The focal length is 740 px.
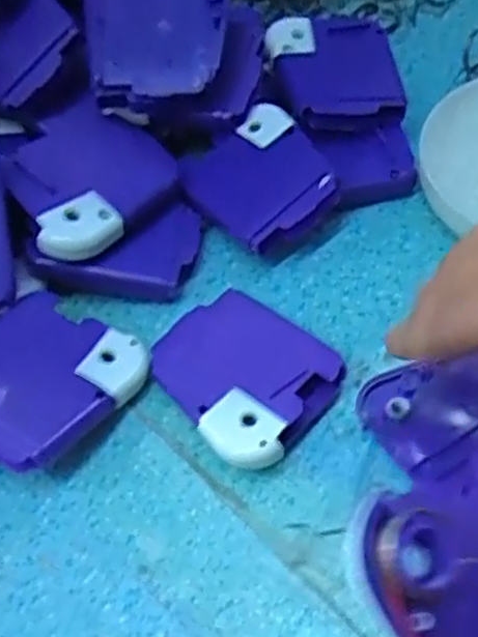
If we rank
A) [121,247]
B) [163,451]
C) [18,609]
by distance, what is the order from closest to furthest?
[18,609]
[163,451]
[121,247]

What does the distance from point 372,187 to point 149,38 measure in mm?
102

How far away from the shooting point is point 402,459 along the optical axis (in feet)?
0.76

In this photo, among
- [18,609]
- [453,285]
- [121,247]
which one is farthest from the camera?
[121,247]

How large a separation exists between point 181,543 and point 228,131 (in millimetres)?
165

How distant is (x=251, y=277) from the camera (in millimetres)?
288

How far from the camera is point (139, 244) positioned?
0.28 m

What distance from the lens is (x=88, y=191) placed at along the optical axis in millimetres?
279

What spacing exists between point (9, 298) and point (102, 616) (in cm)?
11.3

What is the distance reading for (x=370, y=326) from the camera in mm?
269

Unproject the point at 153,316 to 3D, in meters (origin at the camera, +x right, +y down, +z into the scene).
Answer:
(-0.032, 0.000, 0.282)

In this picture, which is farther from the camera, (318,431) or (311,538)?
(318,431)

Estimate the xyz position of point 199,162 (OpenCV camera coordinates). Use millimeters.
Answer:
(-15, -61, 301)

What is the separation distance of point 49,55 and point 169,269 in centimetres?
10.0

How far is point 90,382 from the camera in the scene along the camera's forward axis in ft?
0.82

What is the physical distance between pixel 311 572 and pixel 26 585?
8.9cm

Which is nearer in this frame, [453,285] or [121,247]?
[453,285]

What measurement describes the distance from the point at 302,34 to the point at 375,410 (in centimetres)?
17.4

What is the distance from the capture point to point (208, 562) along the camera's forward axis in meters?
0.22

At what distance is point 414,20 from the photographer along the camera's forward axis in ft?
1.21

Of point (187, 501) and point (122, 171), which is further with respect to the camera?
point (122, 171)

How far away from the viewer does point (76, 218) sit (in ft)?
0.90

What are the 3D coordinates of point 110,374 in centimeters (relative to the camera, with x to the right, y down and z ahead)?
(-4.4, 1.9, 25.3)
